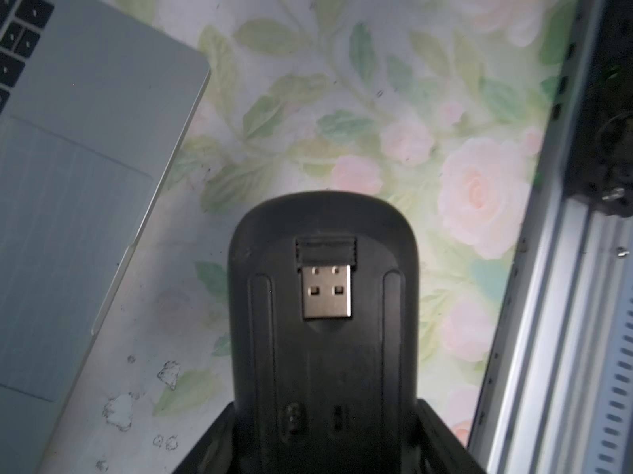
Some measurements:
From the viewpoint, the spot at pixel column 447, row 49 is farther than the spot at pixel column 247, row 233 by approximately 5.6 inches.
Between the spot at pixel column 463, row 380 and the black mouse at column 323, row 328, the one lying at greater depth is the spot at pixel column 463, row 380.
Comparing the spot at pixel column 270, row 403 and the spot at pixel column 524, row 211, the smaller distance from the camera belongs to the spot at pixel column 270, row 403.
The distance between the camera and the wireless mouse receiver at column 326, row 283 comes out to 2.6 inches.
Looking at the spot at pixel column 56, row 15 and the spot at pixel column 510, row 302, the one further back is the spot at pixel column 510, row 302.
